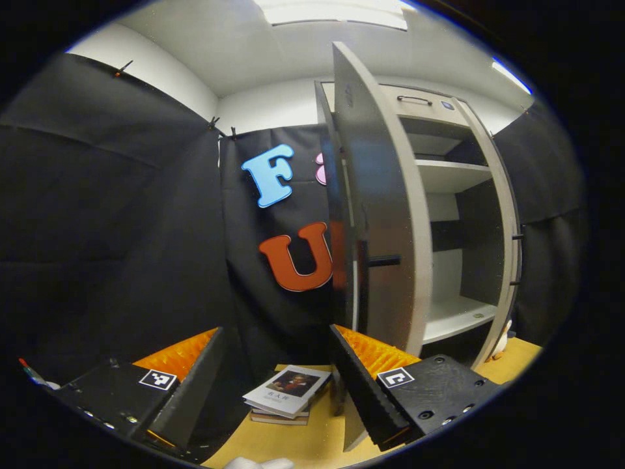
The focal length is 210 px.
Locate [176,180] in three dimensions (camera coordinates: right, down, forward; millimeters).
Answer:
(-481, -230, 603)

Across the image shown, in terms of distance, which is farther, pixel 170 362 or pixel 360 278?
pixel 360 278

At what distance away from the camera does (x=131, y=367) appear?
51mm

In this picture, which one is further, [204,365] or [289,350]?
[289,350]

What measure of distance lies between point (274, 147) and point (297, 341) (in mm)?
1128

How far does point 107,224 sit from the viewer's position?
1.115 ft

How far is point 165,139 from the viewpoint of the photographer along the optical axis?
1.711ft

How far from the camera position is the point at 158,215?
20.58 inches

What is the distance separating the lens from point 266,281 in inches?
36.67

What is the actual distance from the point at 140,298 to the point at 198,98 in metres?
1.601

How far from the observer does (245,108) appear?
130.6cm

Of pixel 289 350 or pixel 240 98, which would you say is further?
pixel 240 98

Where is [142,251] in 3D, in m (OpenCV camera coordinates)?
(-0.493, 0.058, 0.451)

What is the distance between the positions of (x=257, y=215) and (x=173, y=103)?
0.710 meters

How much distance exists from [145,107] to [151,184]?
335mm

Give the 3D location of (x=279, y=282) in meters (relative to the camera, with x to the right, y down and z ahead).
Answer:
(-0.149, 0.256, 0.933)

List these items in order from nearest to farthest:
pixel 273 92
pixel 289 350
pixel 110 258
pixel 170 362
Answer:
pixel 170 362
pixel 110 258
pixel 289 350
pixel 273 92

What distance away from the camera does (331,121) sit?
15.11 inches

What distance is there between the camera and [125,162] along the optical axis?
378 mm

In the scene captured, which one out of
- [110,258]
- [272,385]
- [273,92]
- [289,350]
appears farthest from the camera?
[273,92]

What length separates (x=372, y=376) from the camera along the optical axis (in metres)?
0.078

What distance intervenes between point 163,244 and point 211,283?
0.301m

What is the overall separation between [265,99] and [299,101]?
0.930ft
